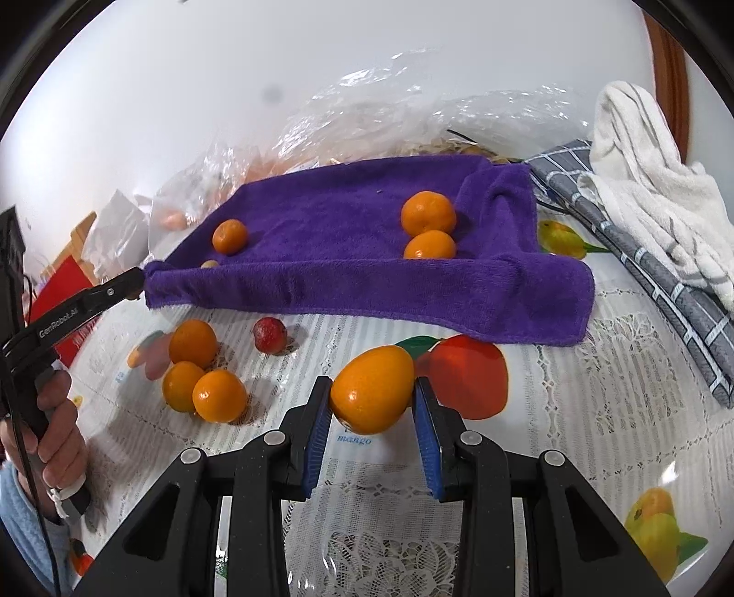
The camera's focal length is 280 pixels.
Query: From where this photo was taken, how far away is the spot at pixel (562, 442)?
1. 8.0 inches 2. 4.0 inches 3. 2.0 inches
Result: 2.
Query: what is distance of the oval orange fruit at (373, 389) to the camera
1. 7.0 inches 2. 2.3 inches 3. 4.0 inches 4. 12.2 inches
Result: 3.
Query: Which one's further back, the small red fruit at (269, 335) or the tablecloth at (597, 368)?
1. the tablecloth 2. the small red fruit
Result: 2.
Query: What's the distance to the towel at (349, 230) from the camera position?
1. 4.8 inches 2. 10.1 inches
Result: 2.
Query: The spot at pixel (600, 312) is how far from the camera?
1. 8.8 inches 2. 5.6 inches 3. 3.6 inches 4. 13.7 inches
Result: 2.
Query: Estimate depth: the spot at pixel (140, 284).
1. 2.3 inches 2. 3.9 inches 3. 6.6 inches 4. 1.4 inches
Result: 3.
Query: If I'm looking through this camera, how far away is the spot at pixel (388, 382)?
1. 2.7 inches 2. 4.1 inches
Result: 2.
